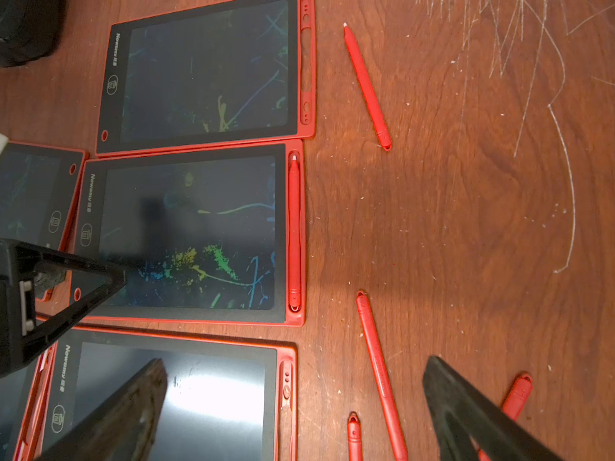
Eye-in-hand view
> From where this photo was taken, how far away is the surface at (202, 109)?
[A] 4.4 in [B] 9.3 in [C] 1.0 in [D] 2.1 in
[B]
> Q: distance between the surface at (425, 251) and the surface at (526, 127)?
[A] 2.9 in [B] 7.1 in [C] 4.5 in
[C]
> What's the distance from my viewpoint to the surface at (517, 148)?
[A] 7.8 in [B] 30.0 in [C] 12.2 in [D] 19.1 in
[A]
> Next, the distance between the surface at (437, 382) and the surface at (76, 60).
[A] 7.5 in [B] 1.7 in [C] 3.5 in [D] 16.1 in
[D]
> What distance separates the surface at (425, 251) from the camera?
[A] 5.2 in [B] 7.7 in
[B]
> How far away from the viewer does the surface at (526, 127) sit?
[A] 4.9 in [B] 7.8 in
[B]
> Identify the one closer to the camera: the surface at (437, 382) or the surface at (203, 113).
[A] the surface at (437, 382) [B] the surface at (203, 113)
[A]
